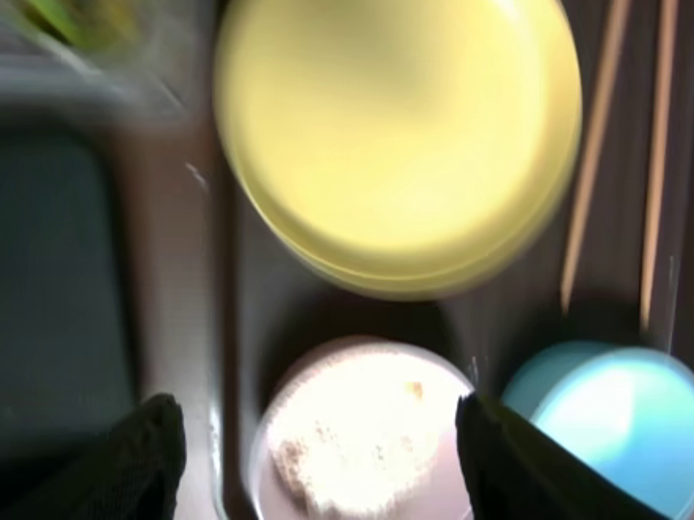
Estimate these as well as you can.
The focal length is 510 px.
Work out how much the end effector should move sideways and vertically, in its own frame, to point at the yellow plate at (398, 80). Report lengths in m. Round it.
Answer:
The alignment correction needed for the yellow plate at (398, 80) in the gripper's frame is 0.04 m to the right and 0.03 m up.
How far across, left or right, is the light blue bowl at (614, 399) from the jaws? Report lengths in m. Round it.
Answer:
It comes to 0.19 m to the right.
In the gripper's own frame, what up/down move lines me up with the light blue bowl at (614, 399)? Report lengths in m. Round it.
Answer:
The gripper's vertical error to the light blue bowl at (614, 399), expressed in its own frame, is 0.16 m down.
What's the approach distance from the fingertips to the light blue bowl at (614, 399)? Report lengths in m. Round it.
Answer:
About 0.17 m.
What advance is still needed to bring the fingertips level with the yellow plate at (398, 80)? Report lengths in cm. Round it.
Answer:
20 cm.
